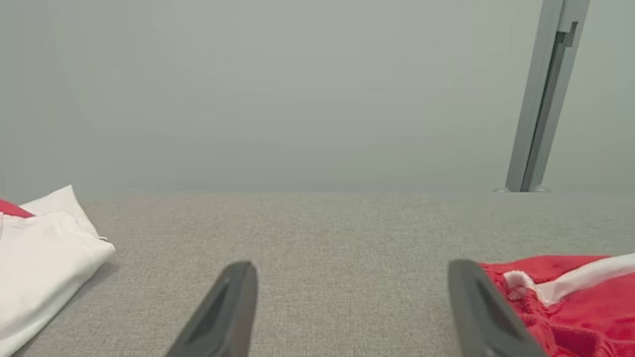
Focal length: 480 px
the spot at pixel column 359, row 296 distance from the spot at pixel column 561, row 312 (inches) = 5.2
distance from camera to the spot at pixel column 269, row 317 (inches) = 12.2
the spot at pixel column 254, row 226 to the spot at pixel column 402, row 349 straight line (inches) = 7.7
the spot at pixel column 269, row 317 distance from the spot at pixel column 583, row 141 (inches) = 26.8
the spot at pixel column 583, row 141 distance from lens (inches) = 30.6
closer to viewer the spot at pixel column 426, row 332 vs the spot at pixel column 254, row 226 = spot at pixel column 426, row 332
camera-to-spot at pixel column 561, row 312 distance (inches) = 10.7
